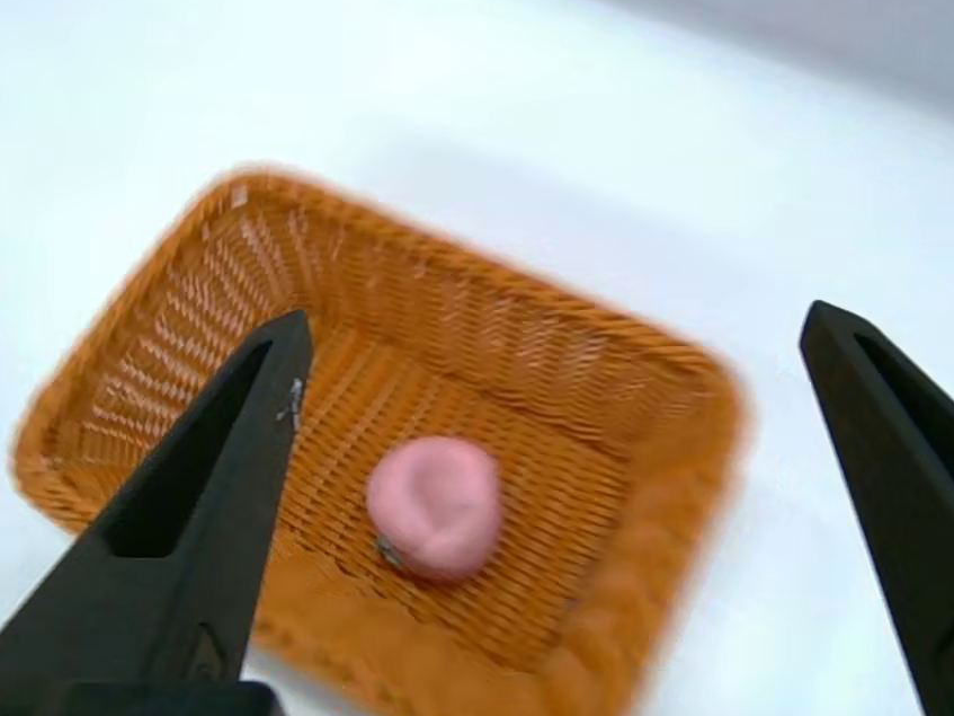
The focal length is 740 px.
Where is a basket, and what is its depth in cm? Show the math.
Location: (499, 661)
Endpoints: (91, 331), (674, 596)
Size in the image = √((674 − 91)² + (596 − 331)²) = 640 px
Real size ≈ 32.8 cm
Depth = focal length × real size / size in the image = 740 × 32.8 / 640 = 37.9 cm
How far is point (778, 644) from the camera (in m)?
0.422
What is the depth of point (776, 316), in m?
0.505
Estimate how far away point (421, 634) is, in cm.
39.3
